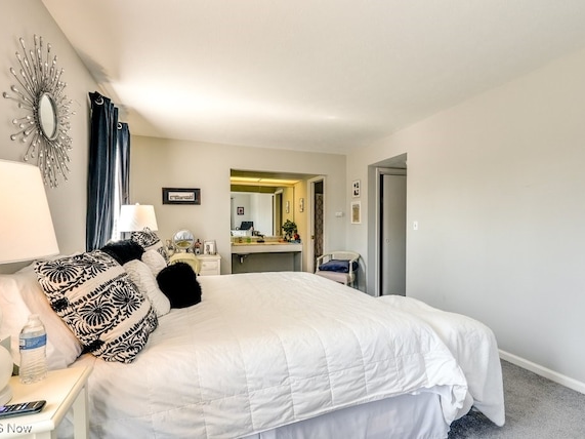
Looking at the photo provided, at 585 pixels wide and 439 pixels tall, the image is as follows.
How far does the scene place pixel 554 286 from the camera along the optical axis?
228 cm

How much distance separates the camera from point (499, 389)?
66.7 inches

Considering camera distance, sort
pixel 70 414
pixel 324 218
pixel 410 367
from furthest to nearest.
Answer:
pixel 324 218
pixel 410 367
pixel 70 414

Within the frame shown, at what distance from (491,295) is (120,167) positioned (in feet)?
12.5

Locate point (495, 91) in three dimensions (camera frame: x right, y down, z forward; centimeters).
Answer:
(181, -114, 273)

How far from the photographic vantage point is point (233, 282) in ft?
8.81

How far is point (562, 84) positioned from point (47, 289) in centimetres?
331

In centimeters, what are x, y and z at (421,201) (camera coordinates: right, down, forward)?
(154, -21, 367)

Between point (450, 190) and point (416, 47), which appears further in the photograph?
point (450, 190)

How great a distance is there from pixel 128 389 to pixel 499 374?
184 cm

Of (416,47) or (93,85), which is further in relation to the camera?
(93,85)

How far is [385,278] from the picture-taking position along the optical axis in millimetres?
5013

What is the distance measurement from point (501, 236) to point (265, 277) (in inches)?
83.6

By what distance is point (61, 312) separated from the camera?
3.93 feet

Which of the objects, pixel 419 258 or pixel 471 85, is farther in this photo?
pixel 419 258

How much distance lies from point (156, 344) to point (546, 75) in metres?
3.17

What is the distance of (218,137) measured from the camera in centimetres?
447

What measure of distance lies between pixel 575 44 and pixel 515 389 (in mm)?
2414

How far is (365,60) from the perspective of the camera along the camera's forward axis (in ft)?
7.50

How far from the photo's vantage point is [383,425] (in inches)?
60.4

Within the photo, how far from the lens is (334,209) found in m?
5.40

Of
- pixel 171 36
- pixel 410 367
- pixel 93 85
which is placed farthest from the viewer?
pixel 93 85

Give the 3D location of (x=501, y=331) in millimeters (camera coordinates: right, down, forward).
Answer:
(1837, 985, 2685)
